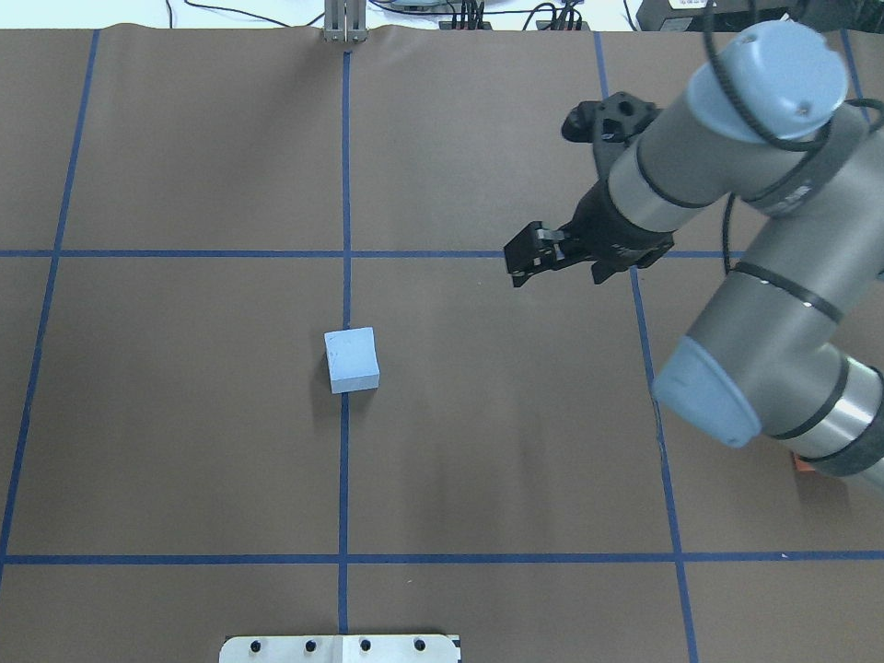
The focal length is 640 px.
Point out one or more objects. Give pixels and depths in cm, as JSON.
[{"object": "aluminium frame post", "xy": [344, 21], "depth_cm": 98.9}]
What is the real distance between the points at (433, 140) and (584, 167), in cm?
22.8
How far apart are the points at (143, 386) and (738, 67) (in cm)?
71.0
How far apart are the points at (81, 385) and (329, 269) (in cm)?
35.6
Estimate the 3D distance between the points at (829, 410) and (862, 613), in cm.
50.7
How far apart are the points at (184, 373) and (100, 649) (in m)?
0.328
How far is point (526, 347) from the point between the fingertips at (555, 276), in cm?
18.8
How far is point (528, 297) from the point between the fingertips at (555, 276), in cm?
19.7
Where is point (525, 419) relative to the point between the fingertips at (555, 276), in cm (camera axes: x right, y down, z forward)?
0.2, 17.1, 13.6
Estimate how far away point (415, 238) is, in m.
0.908
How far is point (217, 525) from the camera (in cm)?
76.8
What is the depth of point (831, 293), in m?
0.409
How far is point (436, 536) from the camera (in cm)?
76.6
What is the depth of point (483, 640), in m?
0.730
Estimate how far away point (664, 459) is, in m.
0.798
